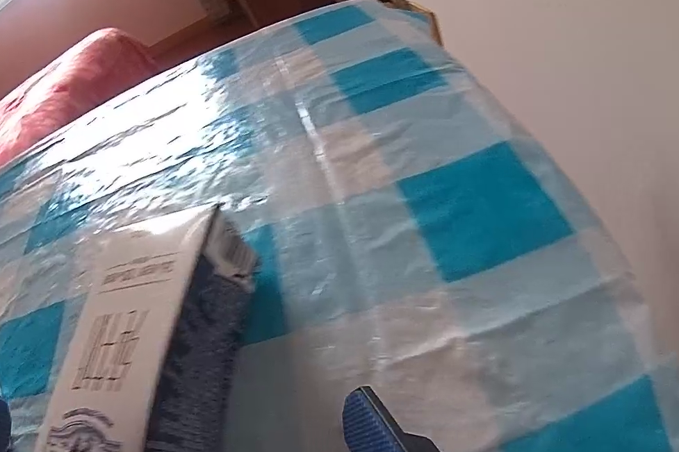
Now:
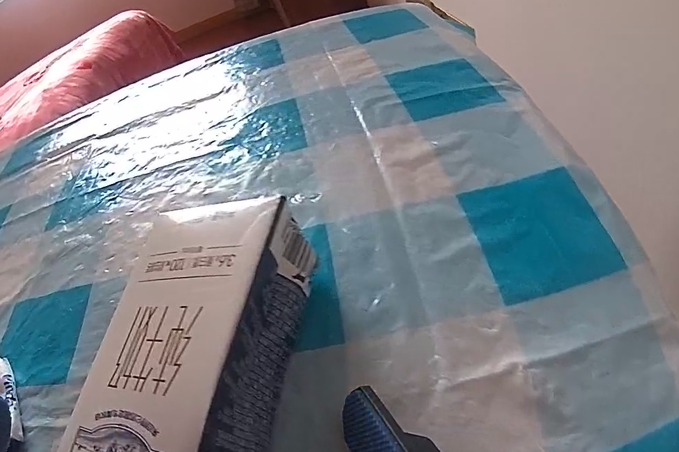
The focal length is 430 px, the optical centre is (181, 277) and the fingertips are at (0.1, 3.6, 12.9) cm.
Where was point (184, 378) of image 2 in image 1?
[133, 375]
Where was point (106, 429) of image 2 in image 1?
[72, 426]
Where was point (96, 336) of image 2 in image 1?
[70, 347]
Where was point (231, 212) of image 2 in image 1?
[174, 222]
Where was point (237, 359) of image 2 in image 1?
[179, 354]
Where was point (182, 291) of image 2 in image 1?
[131, 298]
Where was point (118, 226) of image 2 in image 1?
[87, 244]
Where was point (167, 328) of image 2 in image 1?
[119, 332]
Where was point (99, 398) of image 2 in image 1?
[66, 400]
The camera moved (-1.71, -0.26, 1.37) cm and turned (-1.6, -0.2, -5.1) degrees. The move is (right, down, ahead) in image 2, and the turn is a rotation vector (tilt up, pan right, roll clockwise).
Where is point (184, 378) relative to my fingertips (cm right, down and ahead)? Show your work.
In image 1: (133, 375)
Lens distortion: small
Without the rotation = (133, 375) rotated by (1.6, 0.2, 5.1) degrees = (127, 358)
Parallax in x = 127 - 184 = -57 px
Pixels from centre = 127 - 181 = -54 px
Depth = (focal length * move right - pixels from centre * move ahead) / parallax = (430 * (-1.71) - (-54) * 1.37) / (-57) = (-735.3 - (-73.98)) / (-57) = -661.32 / (-57) = 11.6 cm
Right of the camera = (x - centre x) * depth / focal length = (184 - 181) * 11.6 / 430 = 0.1 cm
Down from the camera = (y - centre y) * depth / focal length = (378 - 277) * 11.6 / 430 = 2.7 cm
Offset = (right, down, depth) - fingertips = (0.1, 2.7, 11.6) - (0.1, 3.6, 12.9) = (0.0, -0.9, -1.3) cm
Between the fingers? maybe
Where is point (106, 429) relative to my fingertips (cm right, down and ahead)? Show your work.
In image 1: (72, 426)
Lens distortion: too large to triangulate
Estimated depth ≈ 11.8 cm
Right of the camera ≈ -2.2 cm
Down from the camera ≈ 4.4 cm
Offset = (right, down, depth) - fingertips = (-2.2, 4.4, 11.8) - (0.1, 3.6, 12.9) = (-2.3, 0.8, -1.1) cm
Between the fingers? maybe
